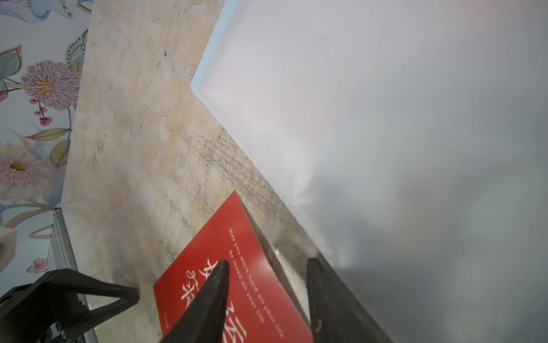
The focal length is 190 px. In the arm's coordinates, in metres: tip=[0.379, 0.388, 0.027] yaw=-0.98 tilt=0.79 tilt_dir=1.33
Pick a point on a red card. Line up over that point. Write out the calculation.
Red card: pixel (263, 317)
Spot straight below the gripper: (282, 264)
Gap right in the picture ≈ -0.013 m
Gap up in the picture ≈ -0.031 m
Picture right, in the arm's axes = (cos(yaw), sin(yaw)) = (cos(-0.98), sin(-0.98)) = (0.557, -0.830)
Picture up, in the arm's axes = (-sin(yaw), cos(yaw)) = (0.830, 0.557)
Move = gap right × picture right + gap up × picture up = -0.013 × (0.557, -0.830) + (-0.031) × (0.830, 0.557) = (-0.033, -0.006) m
Goal = tip + move = (0.379, 0.388) + (-0.033, -0.006) = (0.346, 0.382) m
Distance to move = √((-0.033)² + (-0.006)²) = 0.034 m
Lined up already (within 0.02 m)? 0.034 ≥ 0.02, so no
